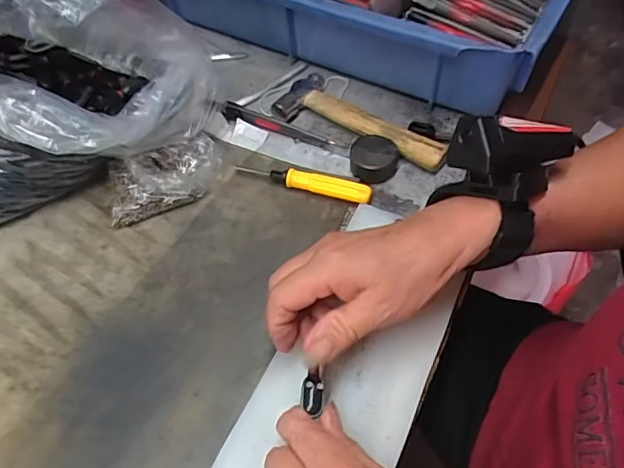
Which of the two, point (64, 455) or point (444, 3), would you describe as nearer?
point (64, 455)

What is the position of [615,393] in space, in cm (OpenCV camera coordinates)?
(13.5, 7.1, 23.2)

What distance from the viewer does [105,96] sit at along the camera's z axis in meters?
0.409

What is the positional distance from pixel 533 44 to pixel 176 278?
32.4cm

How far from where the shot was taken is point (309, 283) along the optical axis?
287mm

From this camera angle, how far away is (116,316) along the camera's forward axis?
1.202 ft

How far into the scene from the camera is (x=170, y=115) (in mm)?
396

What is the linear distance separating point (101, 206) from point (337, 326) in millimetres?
246

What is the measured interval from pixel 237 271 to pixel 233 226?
0.140 ft

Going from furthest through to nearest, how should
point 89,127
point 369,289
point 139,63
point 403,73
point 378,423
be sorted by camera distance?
1. point 403,73
2. point 139,63
3. point 89,127
4. point 378,423
5. point 369,289

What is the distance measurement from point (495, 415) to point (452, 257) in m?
0.180

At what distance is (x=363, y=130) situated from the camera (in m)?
0.452

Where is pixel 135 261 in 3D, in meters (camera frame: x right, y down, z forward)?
(-0.136, 0.021, 0.393)

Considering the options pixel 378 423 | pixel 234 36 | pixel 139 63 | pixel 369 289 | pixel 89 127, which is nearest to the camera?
pixel 369 289

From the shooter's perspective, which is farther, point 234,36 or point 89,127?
point 234,36

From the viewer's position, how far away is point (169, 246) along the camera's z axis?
40.1 centimetres

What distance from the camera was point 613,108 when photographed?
133.6 centimetres

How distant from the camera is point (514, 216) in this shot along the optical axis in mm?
298

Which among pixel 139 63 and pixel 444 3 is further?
pixel 444 3

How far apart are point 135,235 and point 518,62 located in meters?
0.332

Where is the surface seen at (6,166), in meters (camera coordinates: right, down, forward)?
(-0.223, -0.049, 0.372)

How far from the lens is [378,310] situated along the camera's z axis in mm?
285

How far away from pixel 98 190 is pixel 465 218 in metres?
0.302
